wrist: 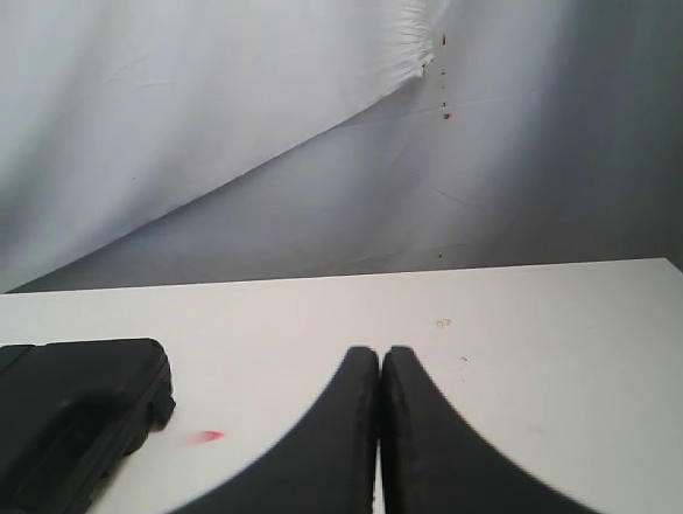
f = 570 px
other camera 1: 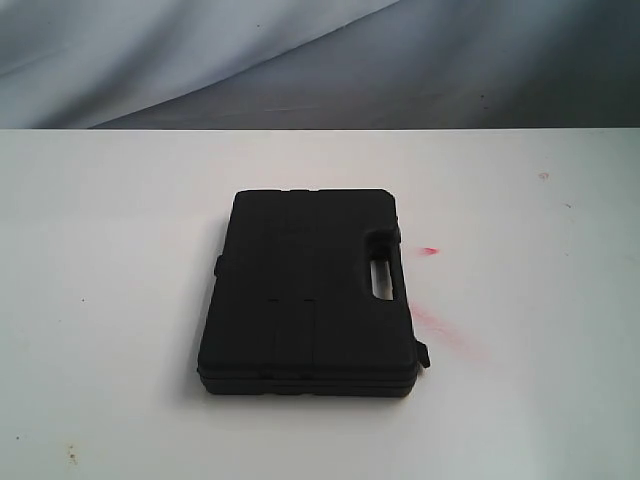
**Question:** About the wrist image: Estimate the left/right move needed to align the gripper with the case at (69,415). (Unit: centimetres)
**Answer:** With respect to the gripper tips, the lateral displacement of the case at (69,415) is 21.6 centimeters to the left.

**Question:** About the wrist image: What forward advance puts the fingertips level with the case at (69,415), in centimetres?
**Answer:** The approach-axis offset between the TCP and the case at (69,415) is 25.3 centimeters.

